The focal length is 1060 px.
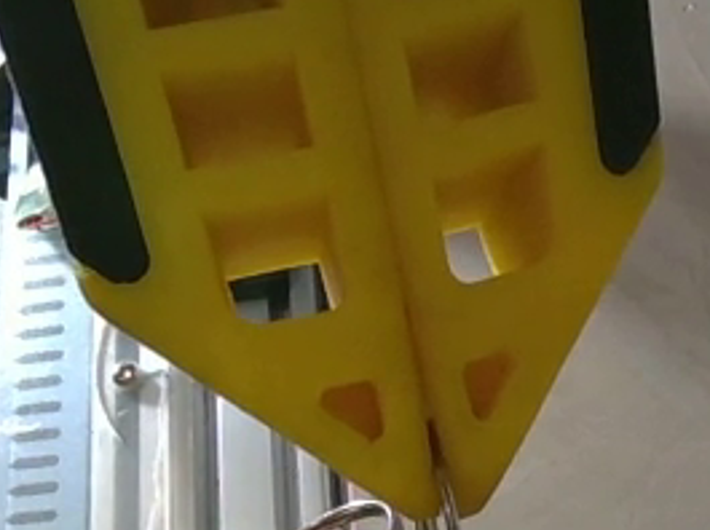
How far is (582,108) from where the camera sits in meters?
0.092

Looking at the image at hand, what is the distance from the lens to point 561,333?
9.6cm

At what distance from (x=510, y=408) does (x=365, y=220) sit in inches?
0.87

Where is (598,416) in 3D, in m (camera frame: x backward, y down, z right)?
(-0.383, 0.056, 0.091)

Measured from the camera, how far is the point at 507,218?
0.330ft

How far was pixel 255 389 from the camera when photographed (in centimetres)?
9.3

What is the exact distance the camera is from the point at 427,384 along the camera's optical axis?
0.312ft

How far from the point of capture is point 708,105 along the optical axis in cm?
43.9

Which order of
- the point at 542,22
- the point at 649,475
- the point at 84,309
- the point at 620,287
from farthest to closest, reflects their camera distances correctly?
1. the point at 84,309
2. the point at 620,287
3. the point at 649,475
4. the point at 542,22

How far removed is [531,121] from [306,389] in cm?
3.1

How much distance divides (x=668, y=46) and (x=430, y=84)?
1.288 ft

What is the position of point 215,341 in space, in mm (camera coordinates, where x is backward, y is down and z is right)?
(-91, 7, -12)

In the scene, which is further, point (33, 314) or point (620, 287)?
point (33, 314)

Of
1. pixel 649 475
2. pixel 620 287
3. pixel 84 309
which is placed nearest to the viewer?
pixel 649 475

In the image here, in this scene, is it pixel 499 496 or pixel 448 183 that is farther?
pixel 499 496

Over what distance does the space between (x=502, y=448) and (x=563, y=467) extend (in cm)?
29.1

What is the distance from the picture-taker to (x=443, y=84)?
0.095 metres

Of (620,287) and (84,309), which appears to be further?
(84,309)

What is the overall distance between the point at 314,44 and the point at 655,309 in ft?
1.098

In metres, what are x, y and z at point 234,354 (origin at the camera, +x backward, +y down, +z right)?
(-0.092, 0.008, -0.010)

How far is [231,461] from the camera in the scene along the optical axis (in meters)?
0.396

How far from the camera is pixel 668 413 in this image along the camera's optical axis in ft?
1.245
